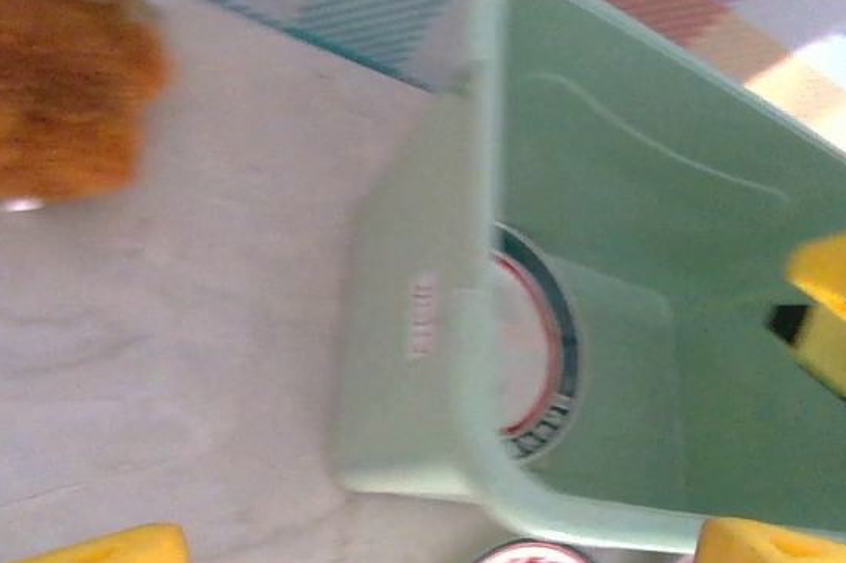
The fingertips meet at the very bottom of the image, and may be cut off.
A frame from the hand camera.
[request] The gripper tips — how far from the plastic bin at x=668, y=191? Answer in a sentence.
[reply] The gap from the gripper tips to the plastic bin at x=668, y=191 is around 0.387 meters.
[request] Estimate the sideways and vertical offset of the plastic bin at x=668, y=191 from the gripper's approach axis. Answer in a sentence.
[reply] To line the gripper up with the plastic bin at x=668, y=191 in its own frame, it should move 0.161 meters right and 0.031 meters down.
